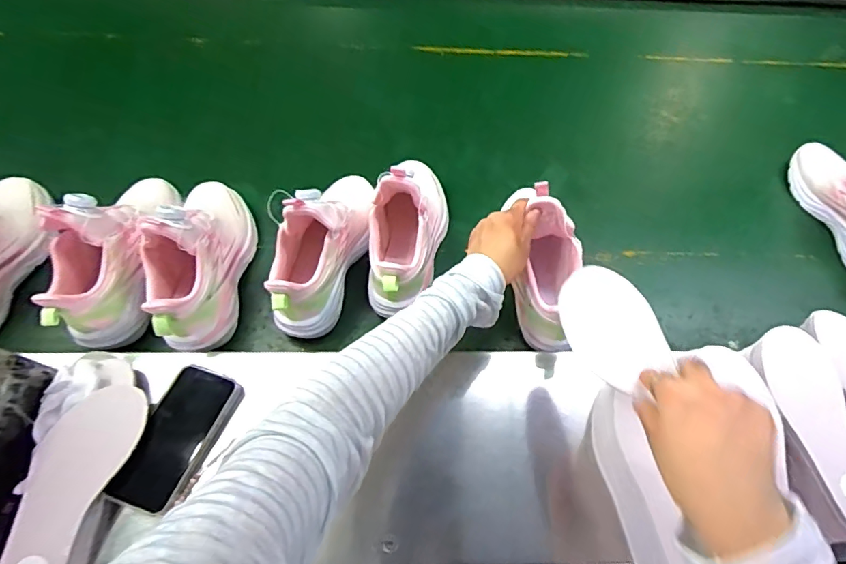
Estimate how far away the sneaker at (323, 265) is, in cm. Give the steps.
Edge pixels: (344, 176), (310, 338)
True size across the line of sight ≈ 21.2 cm
Apparent size = √((344 − 310)² + (338 − 176)²) = 166 px
Focal length ≈ 480 px
Distance from the camera = focal length × true size / apparent size = 480 × 21.2 / 166 = 61.3 cm
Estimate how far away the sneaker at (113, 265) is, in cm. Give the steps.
Edge pixels: (130, 186), (129, 344)
True size across the line of sight ≈ 19.3 cm
Apparent size = √((130 − 129)² + (344 − 186)²) = 158 px
Distance from the camera = focal length × true size / apparent size = 480 × 19.3 / 158 = 58.6 cm
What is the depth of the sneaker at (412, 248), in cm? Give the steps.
Edge pixels: (406, 159), (404, 308)
True size across the line of sight ≈ 19.7 cm
Apparent size = √((406 − 404)² + (308 − 159)²) = 149 px
Distance from the camera = focal length × true size / apparent size = 480 × 19.7 / 149 = 63.5 cm
